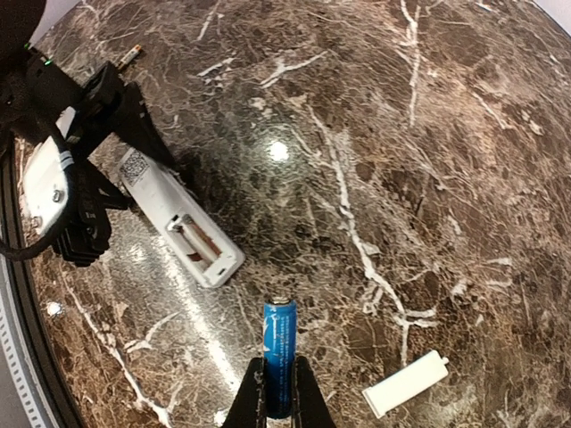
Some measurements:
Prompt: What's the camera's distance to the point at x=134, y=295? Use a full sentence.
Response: The camera is separated from the point at x=134, y=295 by 24.6 centimetres.

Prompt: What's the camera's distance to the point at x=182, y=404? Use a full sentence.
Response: The camera is separated from the point at x=182, y=404 by 21.6 centimetres.

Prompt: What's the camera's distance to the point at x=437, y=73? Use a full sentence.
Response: The camera is separated from the point at x=437, y=73 by 22.9 centimetres.

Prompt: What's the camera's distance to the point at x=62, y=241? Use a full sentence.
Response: The camera is separated from the point at x=62, y=241 by 13.5 centimetres.

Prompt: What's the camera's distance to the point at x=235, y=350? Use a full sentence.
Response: The camera is separated from the point at x=235, y=350 by 21.8 centimetres.

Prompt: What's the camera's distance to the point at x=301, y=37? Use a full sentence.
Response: The camera is separated from the point at x=301, y=37 by 26.6 centimetres.

